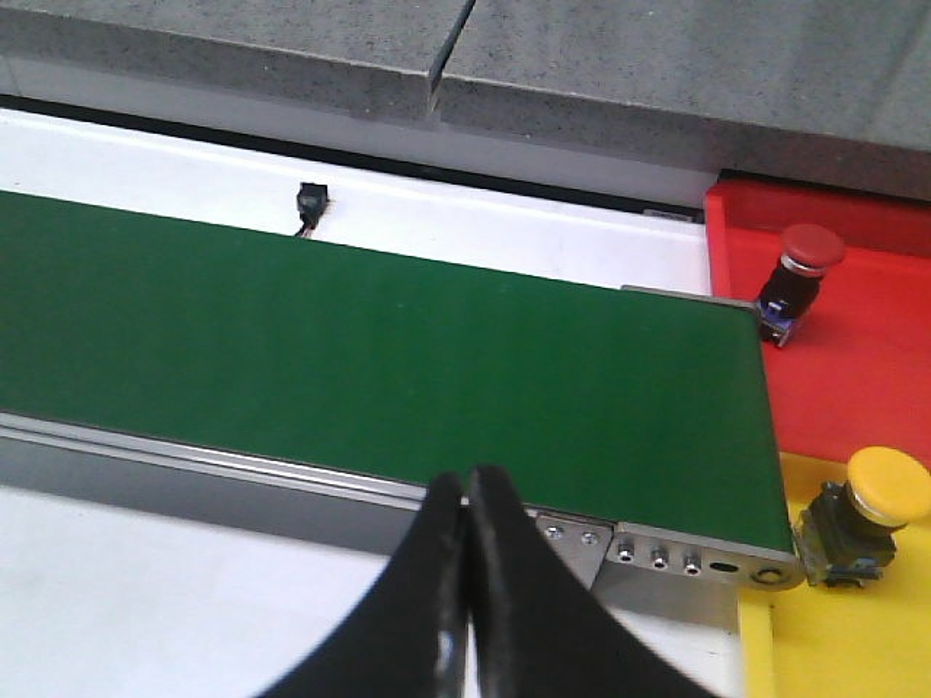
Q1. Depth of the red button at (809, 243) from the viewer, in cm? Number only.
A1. 43.6

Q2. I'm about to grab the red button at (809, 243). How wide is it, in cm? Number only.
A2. 3.6

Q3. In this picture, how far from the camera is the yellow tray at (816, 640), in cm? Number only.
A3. 34.5

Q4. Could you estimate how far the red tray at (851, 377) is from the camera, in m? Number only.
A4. 0.466

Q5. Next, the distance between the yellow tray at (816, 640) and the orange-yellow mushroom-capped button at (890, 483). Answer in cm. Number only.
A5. 8.7

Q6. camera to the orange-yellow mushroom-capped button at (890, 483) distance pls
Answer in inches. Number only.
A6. 12.6

